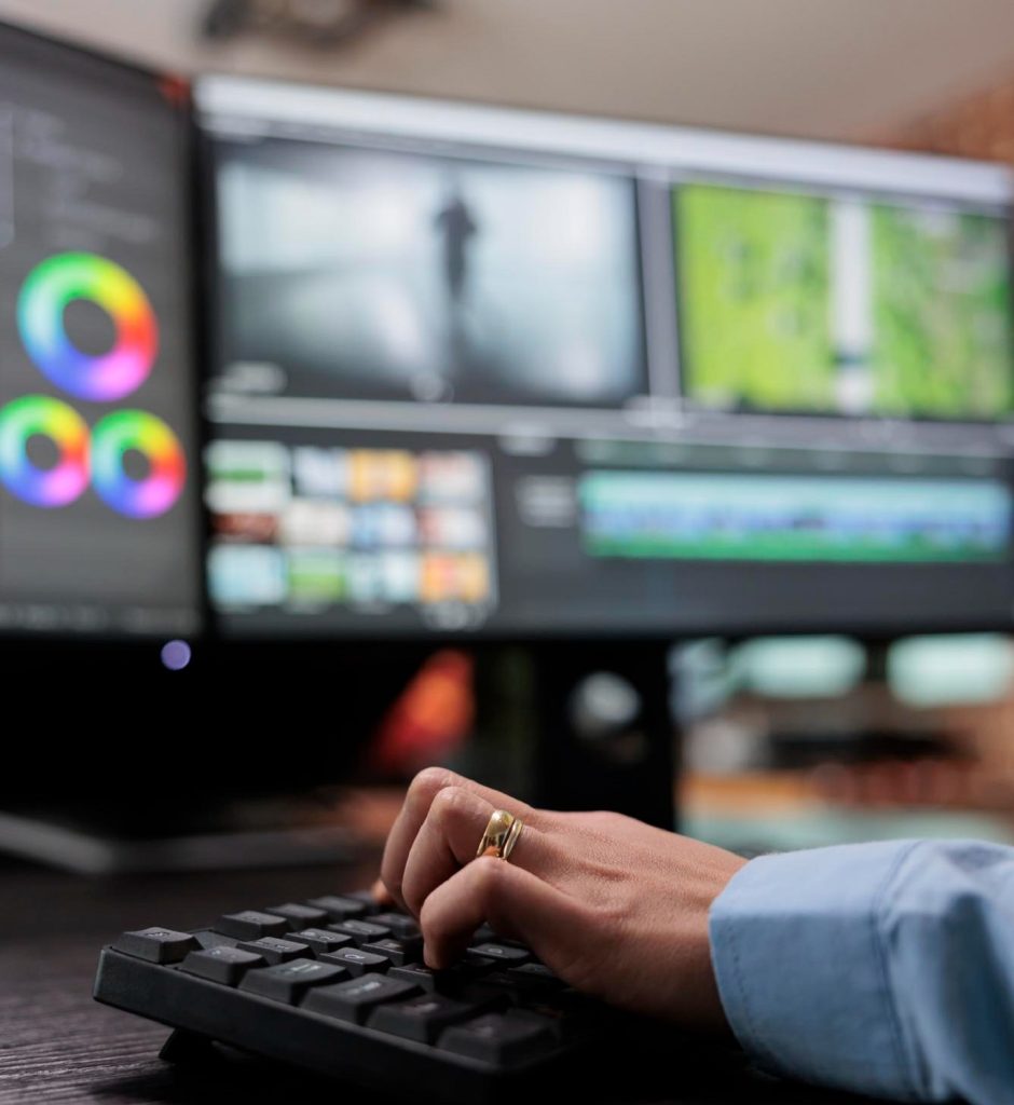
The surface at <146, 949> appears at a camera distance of 34 cm.
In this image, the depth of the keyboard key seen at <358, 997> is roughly 31 cm.
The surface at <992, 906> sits 31 cm from the camera.
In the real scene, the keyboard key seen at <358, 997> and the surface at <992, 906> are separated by 11 cm, point to point.
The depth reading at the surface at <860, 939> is 31 cm.
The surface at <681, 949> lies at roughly 33 cm from the camera.
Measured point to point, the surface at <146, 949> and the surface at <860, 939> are 13 cm apart.
